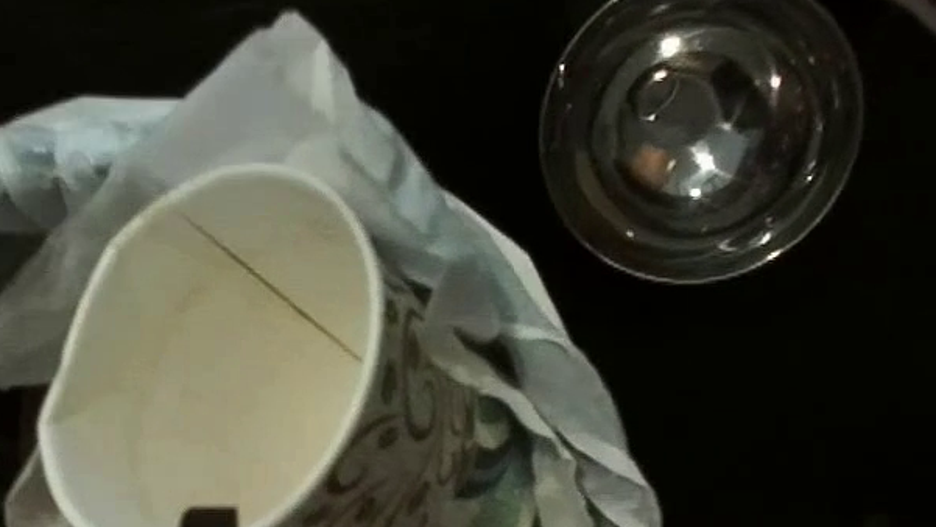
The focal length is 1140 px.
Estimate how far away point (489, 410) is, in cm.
27.0
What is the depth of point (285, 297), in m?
0.260
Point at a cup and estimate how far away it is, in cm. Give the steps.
Location: (256, 398)
Endpoints: (64, 352), (474, 392)
Span in the image = √((474 − 64)² + (392 − 352)²) = 412 px
Physical span ≈ 9.4 cm
Depth = focal length × physical span / span in the image = 1140 × 9.4 / 412 = 26.0 cm
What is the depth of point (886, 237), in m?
0.510
